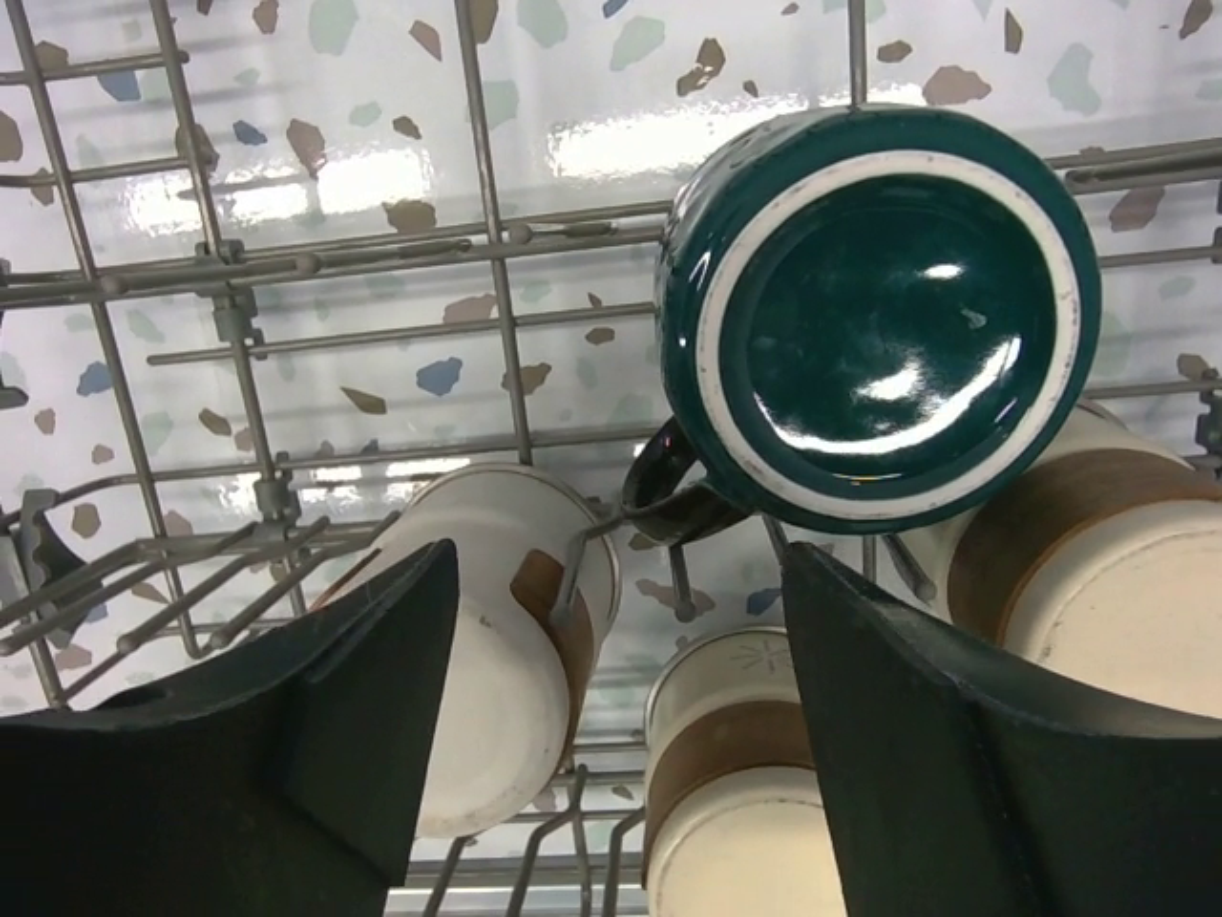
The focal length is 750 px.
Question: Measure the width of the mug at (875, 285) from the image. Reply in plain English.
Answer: The span of the mug at (875, 285) from edge to edge is 0.079 m.

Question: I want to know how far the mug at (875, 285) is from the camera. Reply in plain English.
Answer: Measured from the camera, the mug at (875, 285) is 0.137 m away.

